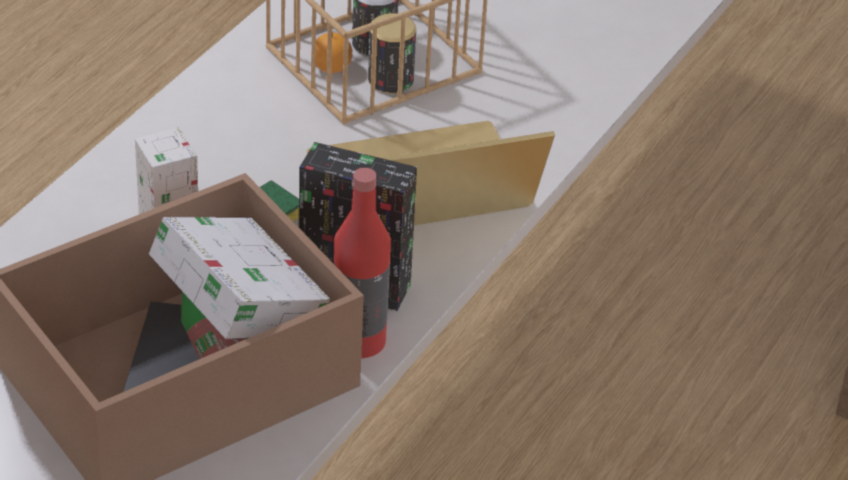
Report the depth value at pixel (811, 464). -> 399 cm
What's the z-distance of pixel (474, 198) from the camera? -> 330 cm
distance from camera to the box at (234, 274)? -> 292 cm
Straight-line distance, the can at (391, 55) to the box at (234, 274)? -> 70 cm
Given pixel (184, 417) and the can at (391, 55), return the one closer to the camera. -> pixel (184, 417)
